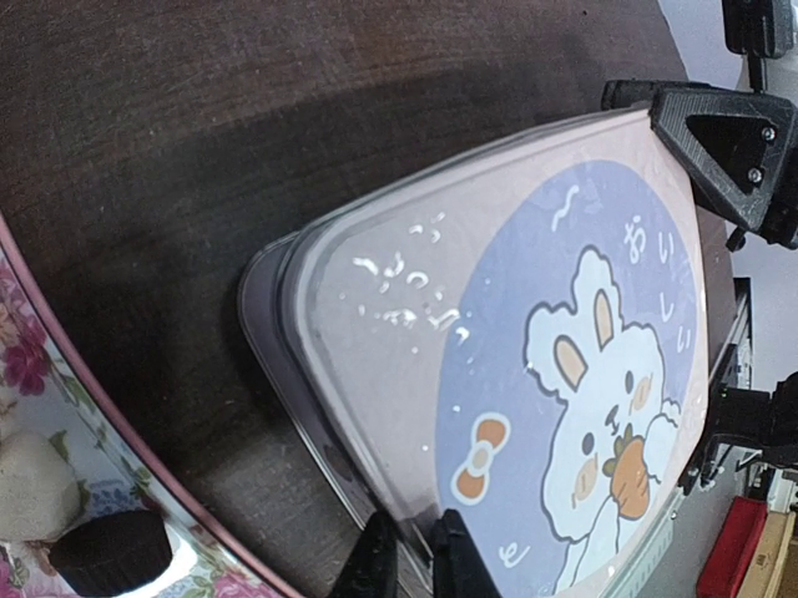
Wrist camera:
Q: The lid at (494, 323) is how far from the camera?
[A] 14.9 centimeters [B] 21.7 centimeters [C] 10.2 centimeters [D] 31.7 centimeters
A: [C] 10.2 centimeters
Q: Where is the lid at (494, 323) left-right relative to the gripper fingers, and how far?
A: 1.9 centimeters to the right.
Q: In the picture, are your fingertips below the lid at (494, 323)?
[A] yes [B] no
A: [A] yes
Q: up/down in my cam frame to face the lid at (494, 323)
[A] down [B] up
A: [B] up
